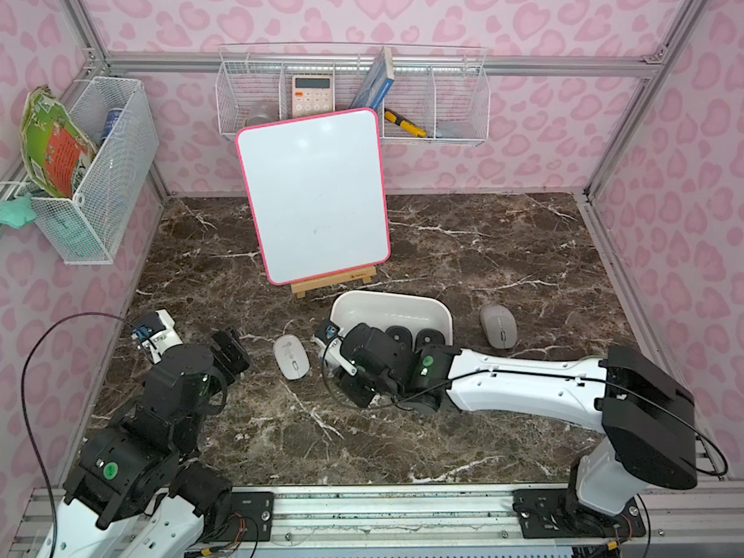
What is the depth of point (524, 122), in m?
1.111
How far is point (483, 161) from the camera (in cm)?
120.1
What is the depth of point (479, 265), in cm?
107.7
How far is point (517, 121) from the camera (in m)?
1.108
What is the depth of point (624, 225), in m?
1.154
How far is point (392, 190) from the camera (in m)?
1.269
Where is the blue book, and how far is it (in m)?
(376, 85), 0.892 m
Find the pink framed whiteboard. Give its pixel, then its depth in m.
(312, 216), 0.953 m
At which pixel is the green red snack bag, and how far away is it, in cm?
(56, 149), 75.6 cm
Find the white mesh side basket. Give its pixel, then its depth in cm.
(91, 227), 74.7 cm
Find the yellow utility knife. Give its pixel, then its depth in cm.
(407, 125), 99.4 cm
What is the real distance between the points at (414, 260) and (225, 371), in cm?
58.7
